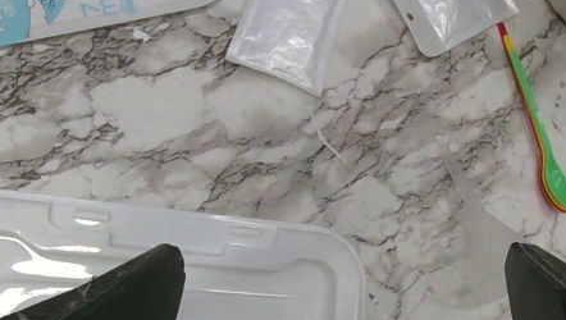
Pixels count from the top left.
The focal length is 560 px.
- the point at (60,169) z-depth: 296 mm
- farther one between the point at (386,311) and the point at (35,211): the point at (386,311)
- the point at (266,282) distance from viewpoint: 293 mm
- the point at (514,174) or the point at (293,301) farther away: the point at (514,174)
- the point at (56,123) depth value: 301 mm
